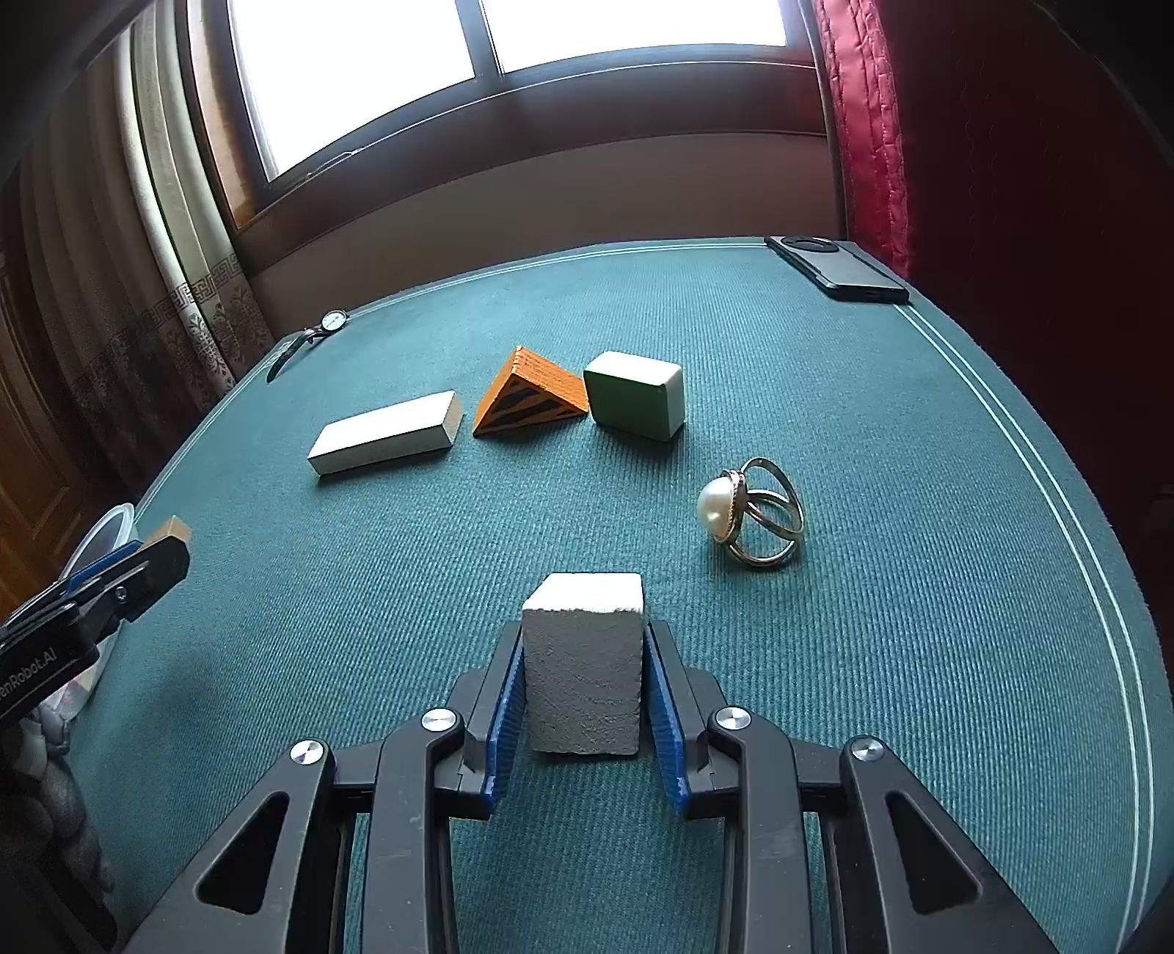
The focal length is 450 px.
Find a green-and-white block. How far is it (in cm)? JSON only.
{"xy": [633, 392], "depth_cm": 18.0}
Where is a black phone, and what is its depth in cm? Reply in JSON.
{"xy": [845, 276], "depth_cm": 27.9}
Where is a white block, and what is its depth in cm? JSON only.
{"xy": [417, 425], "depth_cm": 20.9}
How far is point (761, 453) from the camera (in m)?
0.176
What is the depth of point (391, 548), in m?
0.179
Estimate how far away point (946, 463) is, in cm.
15.3
